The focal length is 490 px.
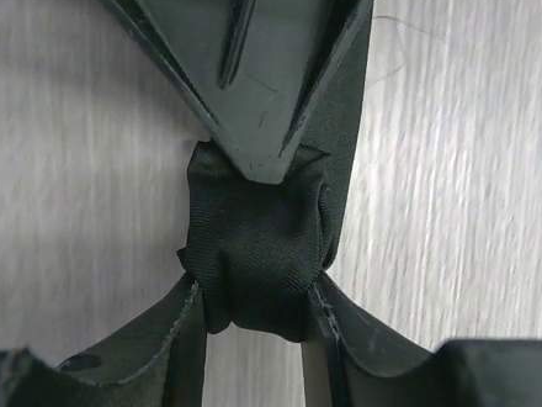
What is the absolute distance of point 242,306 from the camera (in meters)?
0.131

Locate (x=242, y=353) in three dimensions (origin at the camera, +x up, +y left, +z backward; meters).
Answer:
(-0.051, 0.010, -0.165)

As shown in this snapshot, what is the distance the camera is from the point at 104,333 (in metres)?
0.156

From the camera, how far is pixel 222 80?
118mm

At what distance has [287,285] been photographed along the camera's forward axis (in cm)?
12.7

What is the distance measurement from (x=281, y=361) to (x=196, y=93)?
0.098 meters

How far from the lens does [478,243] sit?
0.572 ft

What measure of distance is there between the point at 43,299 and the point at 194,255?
0.058m

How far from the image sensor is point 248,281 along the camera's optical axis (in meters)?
0.129

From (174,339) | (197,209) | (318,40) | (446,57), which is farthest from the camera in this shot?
(446,57)

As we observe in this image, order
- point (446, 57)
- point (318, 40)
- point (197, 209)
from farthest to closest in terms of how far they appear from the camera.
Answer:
1. point (446, 57)
2. point (197, 209)
3. point (318, 40)

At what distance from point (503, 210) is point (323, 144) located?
77 mm

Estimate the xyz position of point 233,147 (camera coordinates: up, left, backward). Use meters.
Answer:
(0.015, 0.010, -0.131)

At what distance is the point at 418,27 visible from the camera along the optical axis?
0.527ft

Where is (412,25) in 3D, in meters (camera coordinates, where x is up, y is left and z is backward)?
(0.059, -0.047, -0.160)

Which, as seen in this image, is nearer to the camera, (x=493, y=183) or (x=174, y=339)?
(x=174, y=339)

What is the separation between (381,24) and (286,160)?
0.203 feet

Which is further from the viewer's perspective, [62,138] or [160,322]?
[62,138]

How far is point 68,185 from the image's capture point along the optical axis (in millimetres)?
149

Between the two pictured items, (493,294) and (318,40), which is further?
(493,294)

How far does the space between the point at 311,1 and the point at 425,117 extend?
2.91 inches

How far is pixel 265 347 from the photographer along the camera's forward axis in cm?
16.6

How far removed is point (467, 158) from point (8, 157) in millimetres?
150
